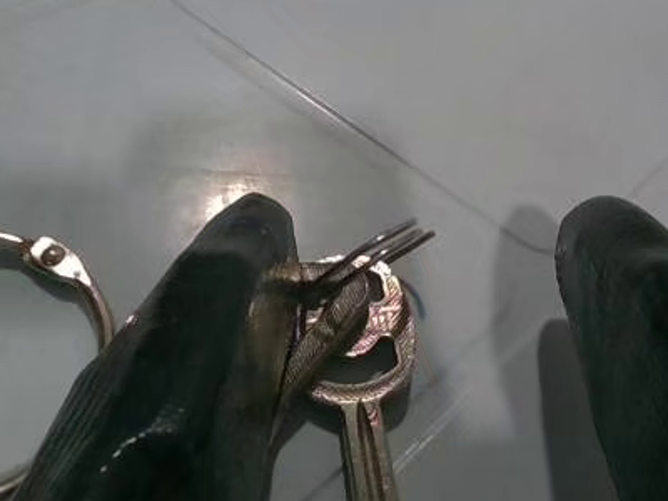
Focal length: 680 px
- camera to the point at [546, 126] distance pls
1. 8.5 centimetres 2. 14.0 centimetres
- 2. 14.0 centimetres
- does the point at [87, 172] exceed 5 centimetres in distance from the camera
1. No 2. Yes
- 2. Yes
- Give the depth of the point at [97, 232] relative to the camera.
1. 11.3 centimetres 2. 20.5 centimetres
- 1. 11.3 centimetres
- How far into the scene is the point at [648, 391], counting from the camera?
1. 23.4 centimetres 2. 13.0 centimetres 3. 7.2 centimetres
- 3. 7.2 centimetres
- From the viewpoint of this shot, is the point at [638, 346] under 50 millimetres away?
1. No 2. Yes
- 1. No
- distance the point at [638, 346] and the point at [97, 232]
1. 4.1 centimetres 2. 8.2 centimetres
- 2. 8.2 centimetres
